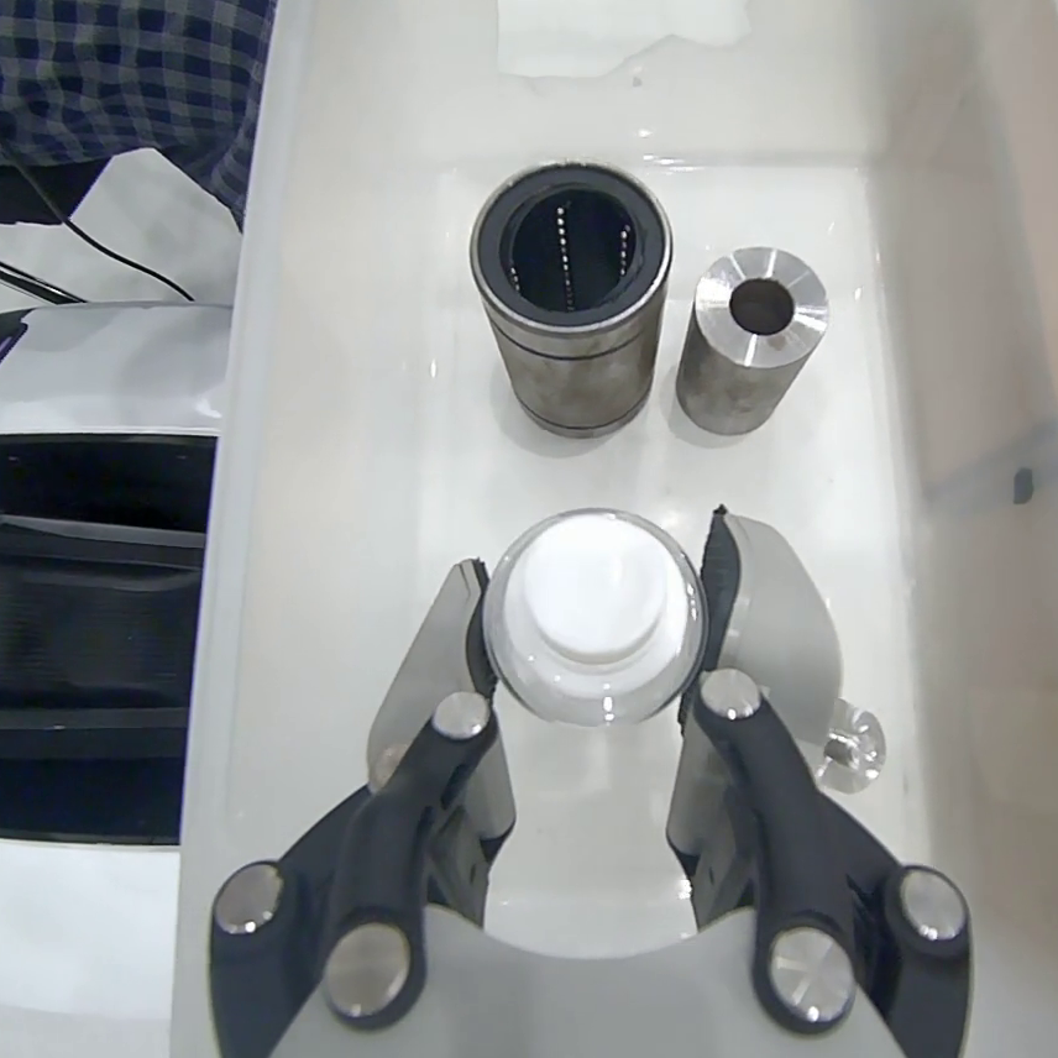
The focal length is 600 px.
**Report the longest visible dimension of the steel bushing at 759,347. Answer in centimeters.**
~6 centimetres

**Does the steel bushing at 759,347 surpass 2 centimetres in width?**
yes

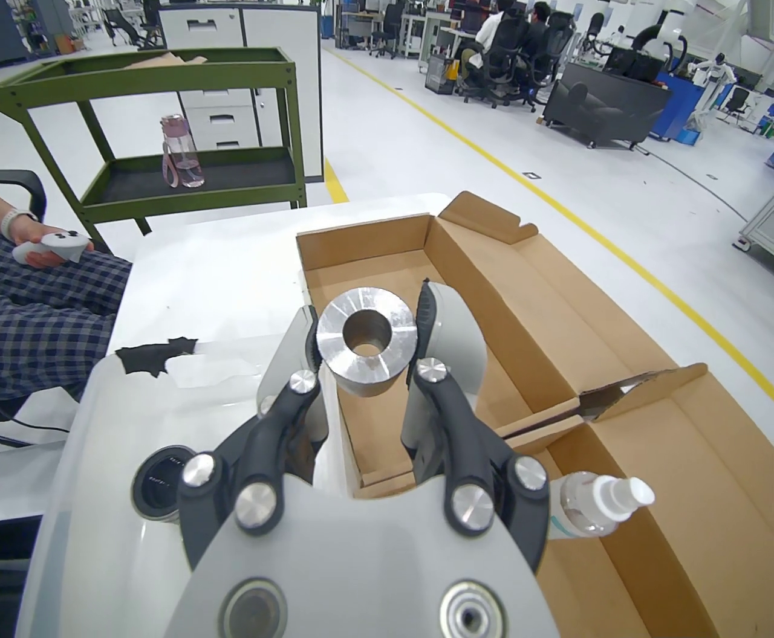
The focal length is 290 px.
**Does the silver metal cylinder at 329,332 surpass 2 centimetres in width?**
yes

